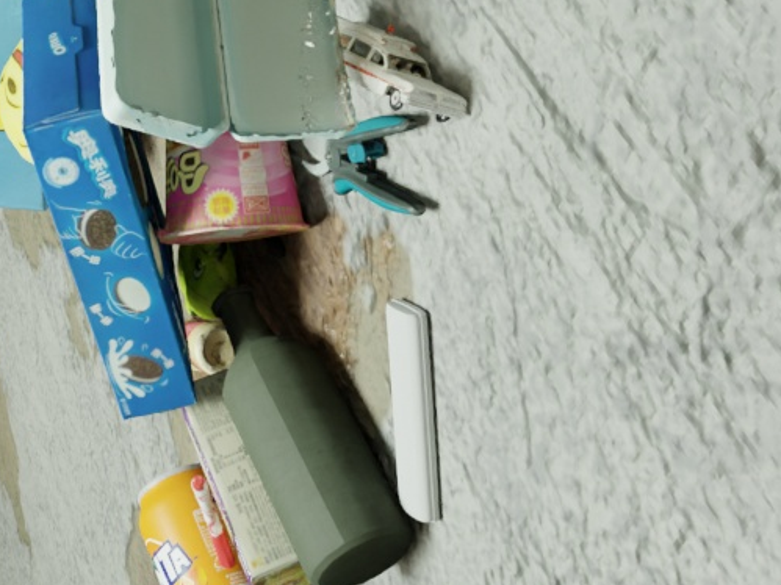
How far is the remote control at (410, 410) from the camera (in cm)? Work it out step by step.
Edge pixels: (406, 299), (418, 521)
Actual size parallel to the image plane ≈ 12.9 cm
Apparent size = √((418 - 406)² + (521 - 299)²) = 222 px
Focal length ≈ 1440 px
Depth = focal length × actual size / apparent size = 1440 × 12.9 / 222 = 83.7 cm
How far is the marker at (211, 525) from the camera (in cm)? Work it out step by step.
Edge pixels: (193, 476), (229, 569)
Actual size parallel to the image plane ≈ 7.0 cm
Apparent size = √((229 - 193)² + (569 - 476)²) = 100 px
Depth = focal length × actual size / apparent size = 1440 × 7.0 / 100 = 100.8 cm
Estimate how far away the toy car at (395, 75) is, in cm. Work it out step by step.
Edge pixels: (352, 101), (468, 101)
Actual size parallel to the image plane ≈ 6.2 cm
Apparent size = 468 - 352 = 116 px
Depth = focal length × actual size / apparent size = 1440 × 6.2 / 116 = 77.0 cm
